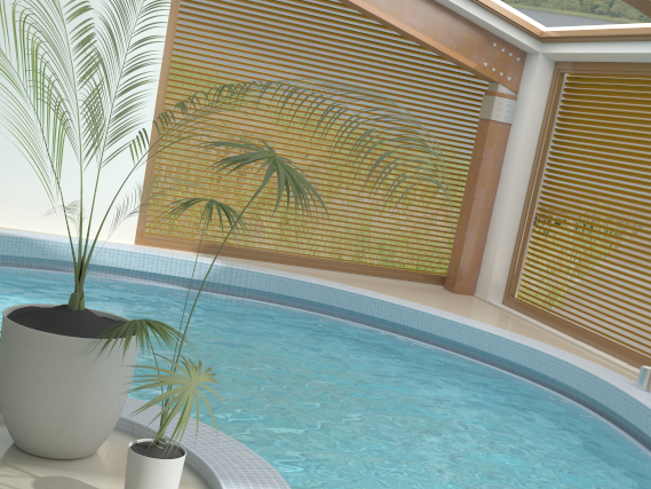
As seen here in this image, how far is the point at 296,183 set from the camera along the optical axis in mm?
3957

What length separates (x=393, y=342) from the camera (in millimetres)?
10334

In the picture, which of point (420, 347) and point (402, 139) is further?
point (420, 347)

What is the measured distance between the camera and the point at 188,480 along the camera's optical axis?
487cm

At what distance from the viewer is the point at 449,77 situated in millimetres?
13119

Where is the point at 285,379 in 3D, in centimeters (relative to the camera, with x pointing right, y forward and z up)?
(-32, 810, -109)

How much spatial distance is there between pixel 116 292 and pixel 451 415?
3.97 metres

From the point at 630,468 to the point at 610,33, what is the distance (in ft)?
16.9

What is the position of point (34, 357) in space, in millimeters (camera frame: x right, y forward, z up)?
(-1328, 4625, -519)

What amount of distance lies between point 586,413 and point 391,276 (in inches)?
180

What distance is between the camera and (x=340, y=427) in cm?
707

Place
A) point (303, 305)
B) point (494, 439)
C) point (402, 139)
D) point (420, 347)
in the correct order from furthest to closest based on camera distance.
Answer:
point (303, 305)
point (420, 347)
point (494, 439)
point (402, 139)

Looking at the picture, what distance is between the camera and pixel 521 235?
12.5m

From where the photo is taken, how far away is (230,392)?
7.45 m

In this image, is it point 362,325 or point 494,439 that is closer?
point 494,439

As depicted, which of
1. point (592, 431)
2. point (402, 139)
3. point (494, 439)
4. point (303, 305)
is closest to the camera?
point (402, 139)

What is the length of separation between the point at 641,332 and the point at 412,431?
35.3 feet

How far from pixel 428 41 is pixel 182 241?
3727mm

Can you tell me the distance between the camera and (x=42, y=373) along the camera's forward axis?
15.2ft

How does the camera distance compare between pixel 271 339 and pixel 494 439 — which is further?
pixel 271 339

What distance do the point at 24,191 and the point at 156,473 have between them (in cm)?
768

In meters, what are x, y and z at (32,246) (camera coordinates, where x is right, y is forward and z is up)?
(-3.03, 10.56, -0.03)

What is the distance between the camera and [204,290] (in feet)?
36.8
